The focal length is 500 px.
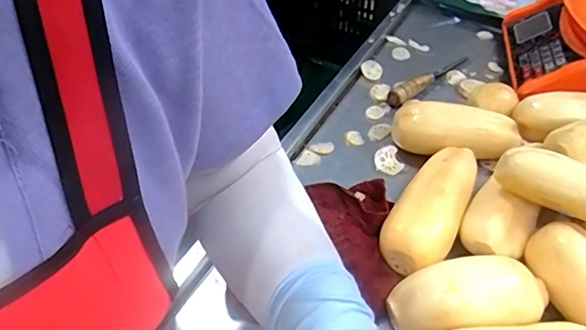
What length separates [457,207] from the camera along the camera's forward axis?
0.557 m

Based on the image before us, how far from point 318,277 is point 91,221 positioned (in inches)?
6.34

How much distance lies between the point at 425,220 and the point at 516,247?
0.320 feet

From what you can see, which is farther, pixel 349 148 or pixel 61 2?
pixel 349 148

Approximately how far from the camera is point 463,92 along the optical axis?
2.580ft

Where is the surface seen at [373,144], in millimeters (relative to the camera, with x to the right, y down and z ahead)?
(115, -29, 711)

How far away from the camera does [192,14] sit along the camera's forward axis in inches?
9.07

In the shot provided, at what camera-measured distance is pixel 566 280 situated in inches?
18.90

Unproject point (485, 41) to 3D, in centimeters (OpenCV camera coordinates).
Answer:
(35.6, -22.8, 92.0)

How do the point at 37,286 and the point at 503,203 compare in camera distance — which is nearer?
the point at 37,286

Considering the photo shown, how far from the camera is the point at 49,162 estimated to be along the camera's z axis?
0.662 feet

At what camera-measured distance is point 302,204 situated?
1.246ft

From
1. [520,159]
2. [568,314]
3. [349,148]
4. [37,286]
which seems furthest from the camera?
[349,148]

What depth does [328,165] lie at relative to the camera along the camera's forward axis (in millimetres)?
685

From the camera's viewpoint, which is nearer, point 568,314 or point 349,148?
point 568,314

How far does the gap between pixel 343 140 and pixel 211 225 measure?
1.224 ft

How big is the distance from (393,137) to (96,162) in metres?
0.538

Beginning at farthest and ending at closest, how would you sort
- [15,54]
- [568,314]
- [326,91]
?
1. [326,91]
2. [568,314]
3. [15,54]

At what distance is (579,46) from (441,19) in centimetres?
28.3

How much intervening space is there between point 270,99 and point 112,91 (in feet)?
0.439

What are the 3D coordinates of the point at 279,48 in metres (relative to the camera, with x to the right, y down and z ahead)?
(-0.008, -0.074, 0.317)

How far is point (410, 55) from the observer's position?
0.870 metres

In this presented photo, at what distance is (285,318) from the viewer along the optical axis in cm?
32.1
